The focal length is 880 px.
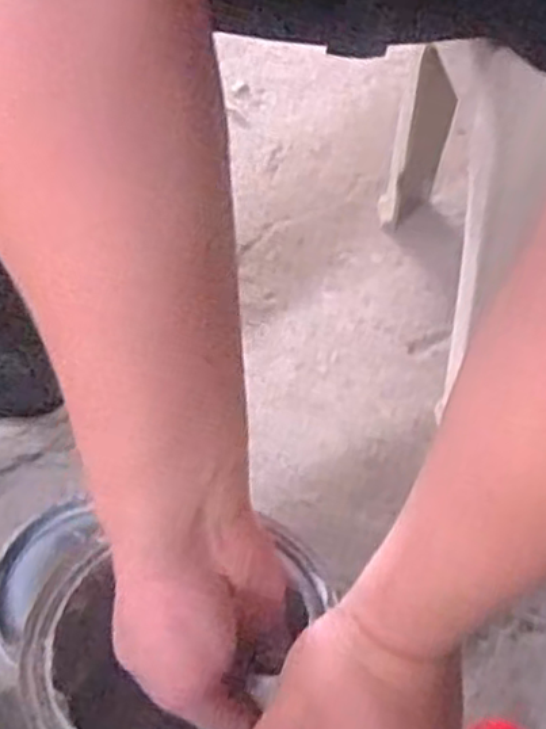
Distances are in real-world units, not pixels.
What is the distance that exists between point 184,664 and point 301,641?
0.05m

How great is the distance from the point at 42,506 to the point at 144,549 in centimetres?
32.4

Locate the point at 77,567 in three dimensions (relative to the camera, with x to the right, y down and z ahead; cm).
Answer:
(-10.2, 10.6, 46.0)

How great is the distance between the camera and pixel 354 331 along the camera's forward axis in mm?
774

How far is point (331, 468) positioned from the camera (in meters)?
0.67

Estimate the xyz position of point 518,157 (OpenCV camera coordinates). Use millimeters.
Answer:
(146, -122, 522)

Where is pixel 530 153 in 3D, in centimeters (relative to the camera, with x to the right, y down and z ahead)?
(15.1, -12.4, 51.7)

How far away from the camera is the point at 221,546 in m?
0.38

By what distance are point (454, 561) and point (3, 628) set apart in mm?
400

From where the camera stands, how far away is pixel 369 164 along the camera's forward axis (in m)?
0.94

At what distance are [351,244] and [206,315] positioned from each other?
1.753 ft

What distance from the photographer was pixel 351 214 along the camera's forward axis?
89.0cm

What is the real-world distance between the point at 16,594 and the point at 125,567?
281mm

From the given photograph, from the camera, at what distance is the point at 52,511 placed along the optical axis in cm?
66.3

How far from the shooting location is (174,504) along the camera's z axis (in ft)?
1.19

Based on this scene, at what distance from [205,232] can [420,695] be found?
0.22 m

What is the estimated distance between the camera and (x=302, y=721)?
36.6 centimetres

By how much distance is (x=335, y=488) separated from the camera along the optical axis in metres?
0.66
